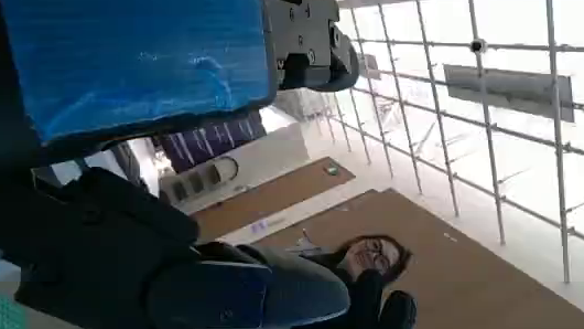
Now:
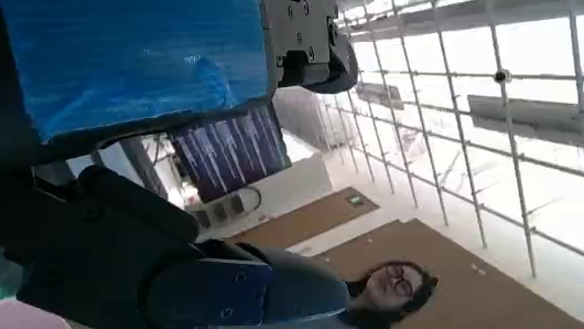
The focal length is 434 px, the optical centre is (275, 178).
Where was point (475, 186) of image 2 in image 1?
[449, 155]
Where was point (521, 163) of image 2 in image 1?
[494, 134]
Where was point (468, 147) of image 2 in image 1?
[444, 117]
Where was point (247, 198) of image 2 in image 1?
[224, 168]
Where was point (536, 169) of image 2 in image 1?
[507, 139]
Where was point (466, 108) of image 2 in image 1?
[442, 78]
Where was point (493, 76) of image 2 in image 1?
[469, 46]
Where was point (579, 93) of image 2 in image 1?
[551, 63]
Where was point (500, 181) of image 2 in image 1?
[473, 151]
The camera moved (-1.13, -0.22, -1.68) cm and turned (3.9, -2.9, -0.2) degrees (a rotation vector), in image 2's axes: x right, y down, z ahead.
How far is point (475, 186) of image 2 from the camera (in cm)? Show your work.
Match in image 1: (449, 155)
Lens distortion: small
With the camera's turn undone = (449, 155) rotated by (-3.9, 2.9, 0.2) degrees = (475, 185)
Parallax in y = 185 - 186 = -1 px, too small to triangulate
Depth ≈ 363.6 cm
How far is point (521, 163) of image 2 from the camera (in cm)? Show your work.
Match in image 1: (494, 134)
Lens distortion: small
With the camera's turn undone = (494, 134) rotated by (-3.9, 2.9, 0.2) degrees = (521, 164)
Parallax in y = 164 - 163 = 1 px, too small to triangulate
Depth ≈ 311.5 cm
